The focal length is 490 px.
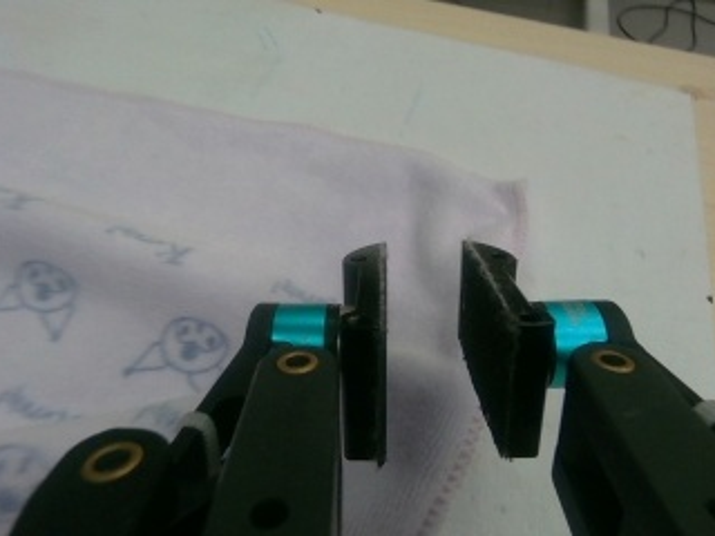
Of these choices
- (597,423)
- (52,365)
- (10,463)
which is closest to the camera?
(597,423)

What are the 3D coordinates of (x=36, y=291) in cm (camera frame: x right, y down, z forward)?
(-9.3, 0.7, 14.2)

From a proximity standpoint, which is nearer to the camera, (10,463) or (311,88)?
(10,463)

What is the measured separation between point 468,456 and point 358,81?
175 mm

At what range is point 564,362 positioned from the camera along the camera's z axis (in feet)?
0.246

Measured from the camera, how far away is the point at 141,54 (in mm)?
235

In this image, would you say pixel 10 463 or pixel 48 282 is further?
pixel 48 282

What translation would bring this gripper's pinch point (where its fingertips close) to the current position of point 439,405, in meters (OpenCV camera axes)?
(0.006, 0.024, 0.001)

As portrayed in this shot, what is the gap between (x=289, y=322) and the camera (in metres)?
0.081

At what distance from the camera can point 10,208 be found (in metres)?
0.162

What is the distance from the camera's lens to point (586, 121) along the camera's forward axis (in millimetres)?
213

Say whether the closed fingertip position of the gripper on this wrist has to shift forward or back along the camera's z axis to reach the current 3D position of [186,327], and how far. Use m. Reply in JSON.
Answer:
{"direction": "forward", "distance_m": 0.020}

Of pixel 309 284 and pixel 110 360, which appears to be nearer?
pixel 110 360

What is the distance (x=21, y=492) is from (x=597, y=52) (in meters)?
0.308

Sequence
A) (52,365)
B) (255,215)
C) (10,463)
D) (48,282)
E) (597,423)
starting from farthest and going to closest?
1. (255,215)
2. (48,282)
3. (52,365)
4. (10,463)
5. (597,423)

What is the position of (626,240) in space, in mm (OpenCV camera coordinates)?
(99, -10, 175)

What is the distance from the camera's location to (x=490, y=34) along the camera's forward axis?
265mm

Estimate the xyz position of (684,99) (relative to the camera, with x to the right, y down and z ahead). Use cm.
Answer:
(15.6, -8.0, 22.4)

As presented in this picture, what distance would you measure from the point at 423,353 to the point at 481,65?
0.171 metres

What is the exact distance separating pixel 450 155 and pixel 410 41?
8.6cm

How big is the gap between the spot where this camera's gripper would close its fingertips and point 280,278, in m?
0.051

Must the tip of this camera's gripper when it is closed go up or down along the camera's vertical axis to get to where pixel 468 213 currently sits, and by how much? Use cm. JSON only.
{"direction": "up", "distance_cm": 2.8}

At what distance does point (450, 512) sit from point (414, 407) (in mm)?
25

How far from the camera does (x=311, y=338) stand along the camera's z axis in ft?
0.259

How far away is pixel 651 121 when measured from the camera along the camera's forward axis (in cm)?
21.4

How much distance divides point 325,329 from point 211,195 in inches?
4.67

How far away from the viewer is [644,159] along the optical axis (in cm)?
20.0
